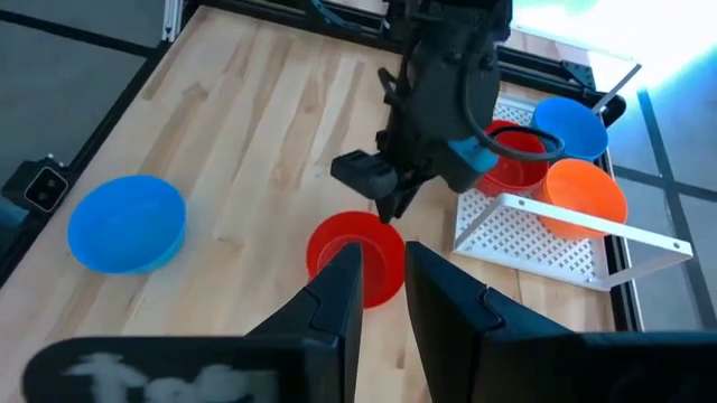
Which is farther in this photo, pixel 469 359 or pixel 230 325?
pixel 230 325

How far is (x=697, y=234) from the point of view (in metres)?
1.65

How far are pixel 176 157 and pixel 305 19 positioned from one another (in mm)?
344

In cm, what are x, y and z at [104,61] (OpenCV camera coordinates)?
(-111.4, -61.3, 160.2)

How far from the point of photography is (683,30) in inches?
97.74

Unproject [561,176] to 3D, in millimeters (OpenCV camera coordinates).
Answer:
(309, -34, 544)

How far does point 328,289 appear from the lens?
0.247 feet

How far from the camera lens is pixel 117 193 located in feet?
1.40

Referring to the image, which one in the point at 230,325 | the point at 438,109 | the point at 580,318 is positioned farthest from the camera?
the point at 580,318

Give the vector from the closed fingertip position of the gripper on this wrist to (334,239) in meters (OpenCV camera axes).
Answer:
(-0.038, 0.032, 0.355)

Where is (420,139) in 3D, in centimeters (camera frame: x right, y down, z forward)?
(5.9, -5.4, 33.2)

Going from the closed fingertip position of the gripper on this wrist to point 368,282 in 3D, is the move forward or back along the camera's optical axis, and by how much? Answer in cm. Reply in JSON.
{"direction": "forward", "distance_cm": 34.0}

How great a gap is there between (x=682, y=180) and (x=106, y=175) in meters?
2.37

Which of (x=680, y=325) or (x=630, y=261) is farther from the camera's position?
(x=680, y=325)

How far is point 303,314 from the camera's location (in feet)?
0.21

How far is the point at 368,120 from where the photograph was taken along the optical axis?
58.1cm

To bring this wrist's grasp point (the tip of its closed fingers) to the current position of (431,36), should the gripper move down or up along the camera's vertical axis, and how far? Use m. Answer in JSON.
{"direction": "up", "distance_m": 0.137}

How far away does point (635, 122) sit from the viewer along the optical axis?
6.437 ft

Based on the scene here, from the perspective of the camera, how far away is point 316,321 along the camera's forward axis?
6.3 cm

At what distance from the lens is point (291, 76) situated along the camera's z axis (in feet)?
1.98

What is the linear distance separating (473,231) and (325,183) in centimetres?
20.8

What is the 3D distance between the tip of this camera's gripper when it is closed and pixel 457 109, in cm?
18.1

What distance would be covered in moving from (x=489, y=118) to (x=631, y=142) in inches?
82.90

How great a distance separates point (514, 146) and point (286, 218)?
362 millimetres

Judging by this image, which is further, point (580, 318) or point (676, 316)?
point (676, 316)

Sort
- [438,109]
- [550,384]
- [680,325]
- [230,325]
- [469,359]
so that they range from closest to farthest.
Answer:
[550,384], [469,359], [438,109], [230,325], [680,325]

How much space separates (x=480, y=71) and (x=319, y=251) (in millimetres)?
286
